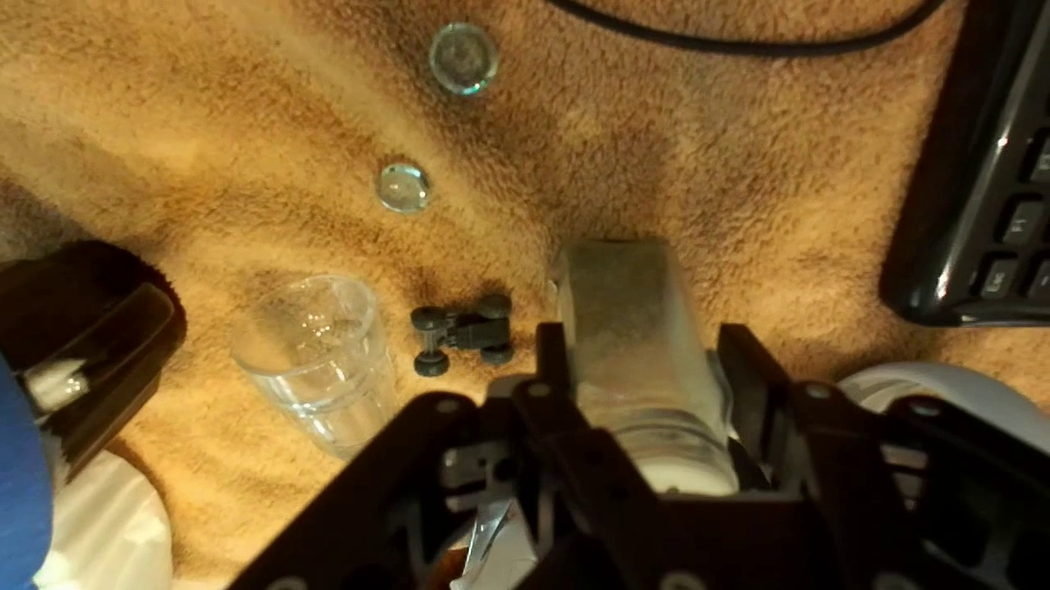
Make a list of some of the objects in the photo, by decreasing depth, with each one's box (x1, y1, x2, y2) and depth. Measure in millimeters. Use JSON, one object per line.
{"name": "clear glass bead", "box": [377, 163, 429, 214], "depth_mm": 212}
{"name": "orange towel", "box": [0, 0, 1050, 578], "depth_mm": 203}
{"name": "clear glass bead", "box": [429, 23, 499, 96], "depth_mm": 185}
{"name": "black keyboard", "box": [880, 0, 1050, 325], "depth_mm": 183}
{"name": "blue object", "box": [0, 356, 53, 590], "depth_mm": 164}

